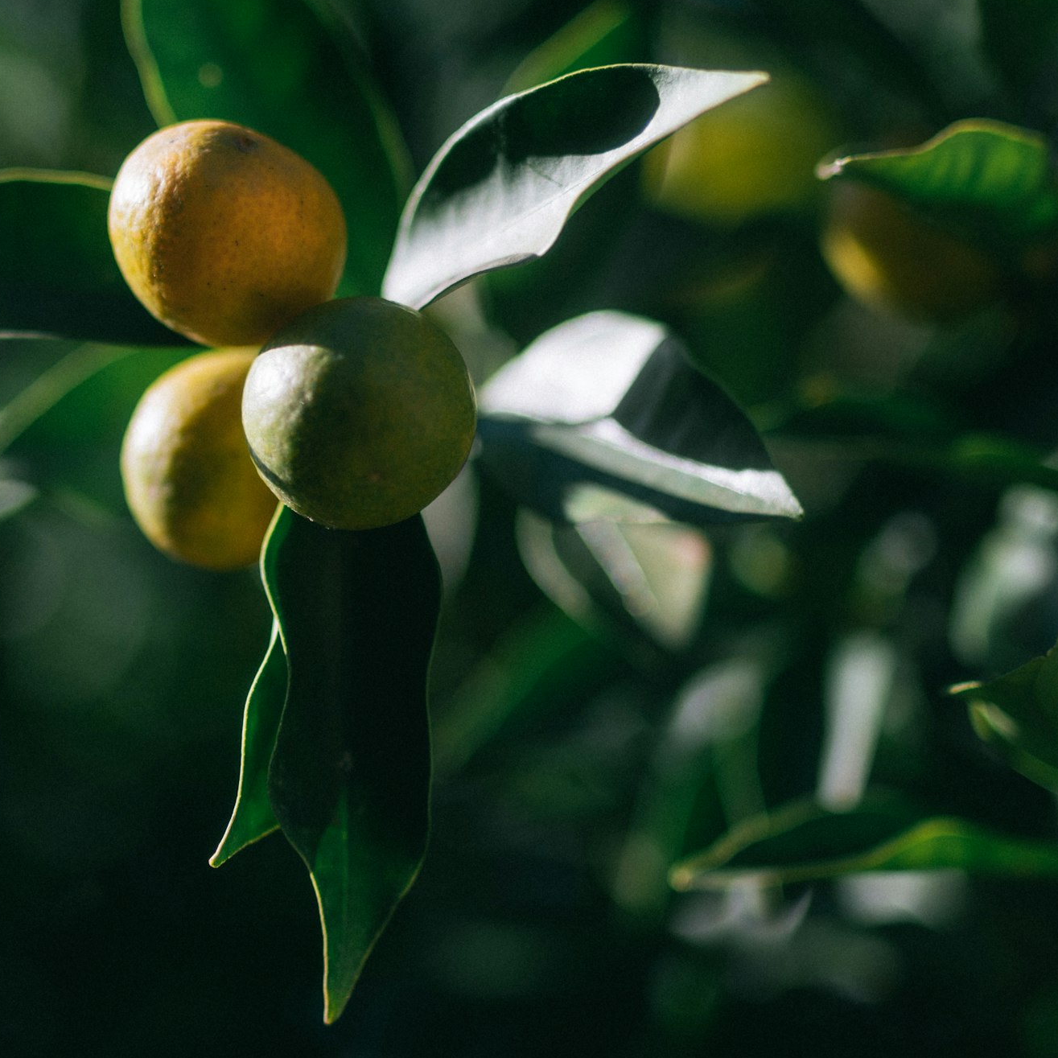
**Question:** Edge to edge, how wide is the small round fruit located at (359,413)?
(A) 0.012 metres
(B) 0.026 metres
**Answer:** B

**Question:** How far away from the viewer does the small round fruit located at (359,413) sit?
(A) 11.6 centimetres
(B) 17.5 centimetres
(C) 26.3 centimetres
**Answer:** C

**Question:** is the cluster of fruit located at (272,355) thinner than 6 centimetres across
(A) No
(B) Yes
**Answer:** B

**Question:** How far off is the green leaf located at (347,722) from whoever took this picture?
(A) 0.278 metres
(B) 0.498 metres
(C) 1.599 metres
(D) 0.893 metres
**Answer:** A

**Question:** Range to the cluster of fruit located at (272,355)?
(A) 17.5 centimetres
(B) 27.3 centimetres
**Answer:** B

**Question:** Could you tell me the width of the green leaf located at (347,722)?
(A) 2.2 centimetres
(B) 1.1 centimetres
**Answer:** A

